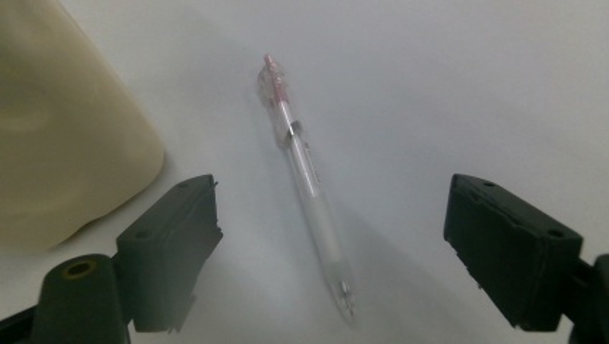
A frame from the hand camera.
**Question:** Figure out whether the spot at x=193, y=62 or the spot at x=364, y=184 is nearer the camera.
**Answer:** spot at x=364, y=184

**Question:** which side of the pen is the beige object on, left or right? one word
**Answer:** Left

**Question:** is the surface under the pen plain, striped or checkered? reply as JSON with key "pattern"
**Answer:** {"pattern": "plain"}

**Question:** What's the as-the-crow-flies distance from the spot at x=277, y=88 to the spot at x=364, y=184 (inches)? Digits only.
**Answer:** 2.9

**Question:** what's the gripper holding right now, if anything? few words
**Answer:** Nothing, it's empty

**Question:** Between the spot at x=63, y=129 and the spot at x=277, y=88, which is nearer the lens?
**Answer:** spot at x=63, y=129

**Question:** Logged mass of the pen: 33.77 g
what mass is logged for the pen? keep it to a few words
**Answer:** 33.77 g

